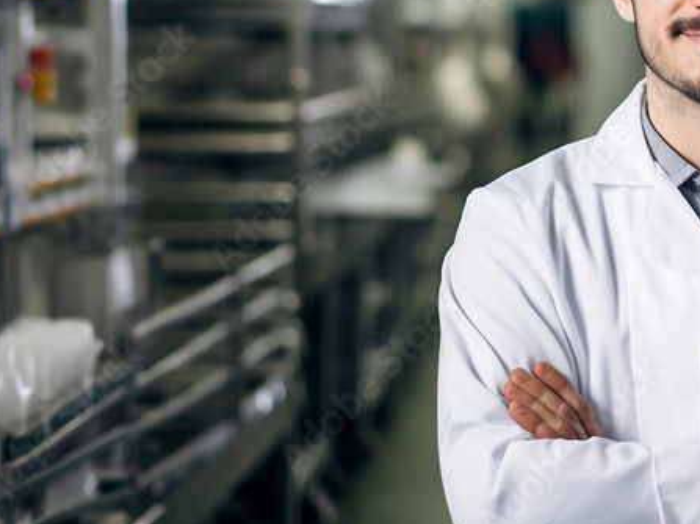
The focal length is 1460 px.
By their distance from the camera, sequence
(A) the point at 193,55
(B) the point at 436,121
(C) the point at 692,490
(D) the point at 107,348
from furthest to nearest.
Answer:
(B) the point at 436,121 → (A) the point at 193,55 → (D) the point at 107,348 → (C) the point at 692,490

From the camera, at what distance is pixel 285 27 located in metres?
4.39

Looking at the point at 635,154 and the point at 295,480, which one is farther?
the point at 295,480

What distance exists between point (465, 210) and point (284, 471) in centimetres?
233

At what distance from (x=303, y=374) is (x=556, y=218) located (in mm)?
3183

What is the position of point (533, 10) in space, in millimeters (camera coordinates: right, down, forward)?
(1469, -2023, 11580)

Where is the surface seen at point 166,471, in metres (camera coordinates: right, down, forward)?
(-0.31, 0.35, 2.52)

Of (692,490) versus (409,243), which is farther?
(409,243)

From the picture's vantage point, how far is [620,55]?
14.2 metres

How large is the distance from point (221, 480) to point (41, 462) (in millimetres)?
1002

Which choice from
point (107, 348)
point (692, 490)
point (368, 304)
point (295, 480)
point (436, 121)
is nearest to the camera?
point (692, 490)

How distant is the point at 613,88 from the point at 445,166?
707cm

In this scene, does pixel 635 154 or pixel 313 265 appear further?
pixel 313 265

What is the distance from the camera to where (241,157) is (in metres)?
4.55

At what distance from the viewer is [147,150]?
458cm

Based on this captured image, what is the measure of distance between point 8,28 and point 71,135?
0.73 metres

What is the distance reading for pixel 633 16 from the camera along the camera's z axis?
1.45m

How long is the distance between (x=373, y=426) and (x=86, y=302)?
119 inches

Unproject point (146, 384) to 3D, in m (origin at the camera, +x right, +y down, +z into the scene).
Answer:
(-0.32, 0.19, 2.34)

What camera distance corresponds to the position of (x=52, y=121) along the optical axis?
3.10 meters

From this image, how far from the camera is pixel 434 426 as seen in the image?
19.0 feet

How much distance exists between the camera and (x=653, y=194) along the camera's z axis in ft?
4.69

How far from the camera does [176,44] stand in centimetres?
457
